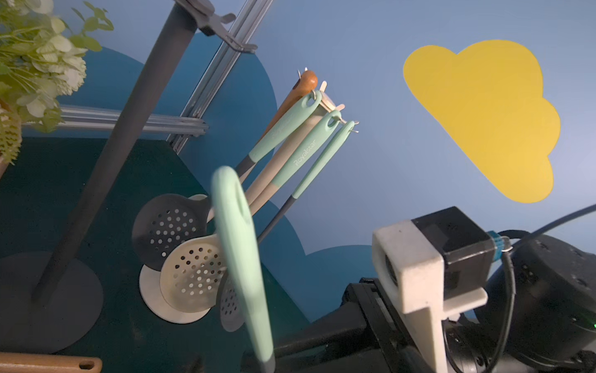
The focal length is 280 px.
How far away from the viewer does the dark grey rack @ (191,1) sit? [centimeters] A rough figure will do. It's about 18 centimeters away.
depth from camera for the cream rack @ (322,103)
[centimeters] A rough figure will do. I'd estimate 32 centimeters.
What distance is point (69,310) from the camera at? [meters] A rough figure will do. Close to 0.36 meters.
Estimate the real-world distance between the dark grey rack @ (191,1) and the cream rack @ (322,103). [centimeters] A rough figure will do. It comes to 17 centimeters.
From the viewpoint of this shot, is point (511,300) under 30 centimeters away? yes
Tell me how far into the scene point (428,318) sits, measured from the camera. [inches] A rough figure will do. Roughly 5 inches from the viewpoint.
